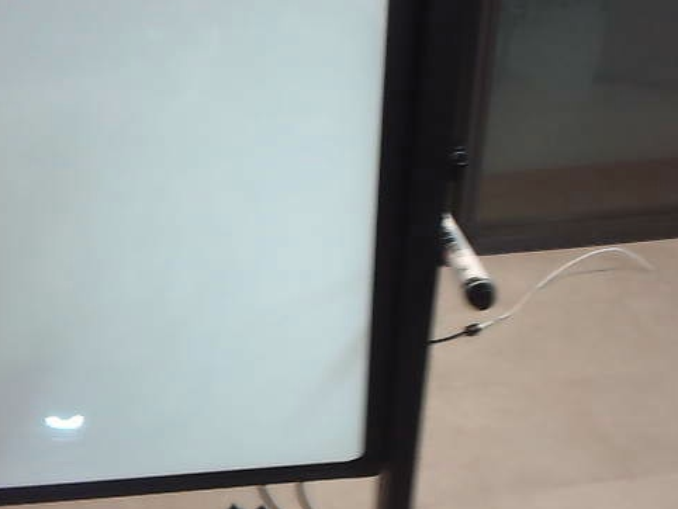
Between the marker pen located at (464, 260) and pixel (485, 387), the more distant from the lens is pixel (485, 387).
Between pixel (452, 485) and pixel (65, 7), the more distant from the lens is pixel (452, 485).
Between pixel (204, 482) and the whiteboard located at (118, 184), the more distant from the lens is pixel (204, 482).
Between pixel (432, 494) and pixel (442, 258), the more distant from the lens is pixel (432, 494).
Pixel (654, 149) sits 198.4 centimeters from the camera.
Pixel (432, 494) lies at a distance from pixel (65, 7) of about 118.3 centimeters.
